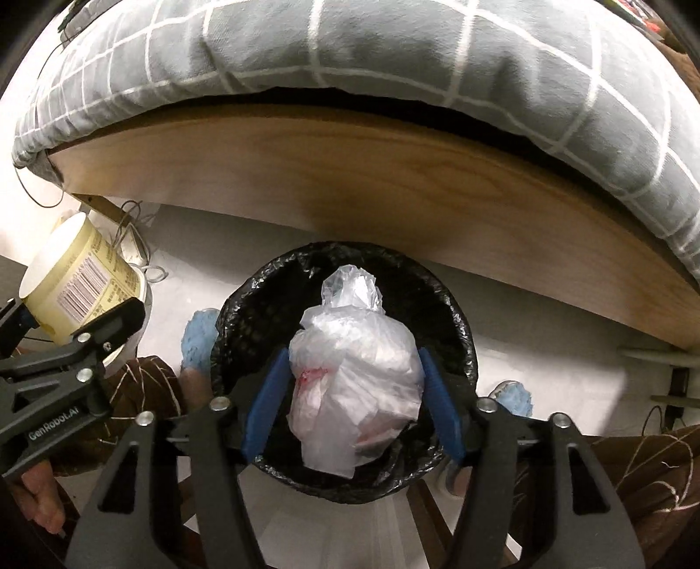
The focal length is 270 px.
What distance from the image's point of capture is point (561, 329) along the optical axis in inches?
18.55

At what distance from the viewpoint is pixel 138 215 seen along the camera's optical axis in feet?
1.840

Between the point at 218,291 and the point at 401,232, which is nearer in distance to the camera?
the point at 401,232

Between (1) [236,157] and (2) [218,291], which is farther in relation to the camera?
(2) [218,291]

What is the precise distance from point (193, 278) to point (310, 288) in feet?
1.278

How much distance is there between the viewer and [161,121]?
123mm

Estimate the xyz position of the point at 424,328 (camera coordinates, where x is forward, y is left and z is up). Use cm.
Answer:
(29.0, -7.5, -4.7)

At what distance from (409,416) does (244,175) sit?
0.197 metres

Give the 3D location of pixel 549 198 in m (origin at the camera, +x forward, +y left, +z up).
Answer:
(0.115, -0.106, 0.048)

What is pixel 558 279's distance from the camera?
20.0cm

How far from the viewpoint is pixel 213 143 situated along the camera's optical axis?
0.482 ft

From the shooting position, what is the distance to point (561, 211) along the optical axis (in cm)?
11.9

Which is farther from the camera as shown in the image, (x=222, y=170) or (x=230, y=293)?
(x=230, y=293)

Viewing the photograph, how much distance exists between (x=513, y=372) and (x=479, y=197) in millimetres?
465

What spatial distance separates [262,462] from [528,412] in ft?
1.552

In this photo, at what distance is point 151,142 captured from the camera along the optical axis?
14.8 centimetres

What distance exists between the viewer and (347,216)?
217mm
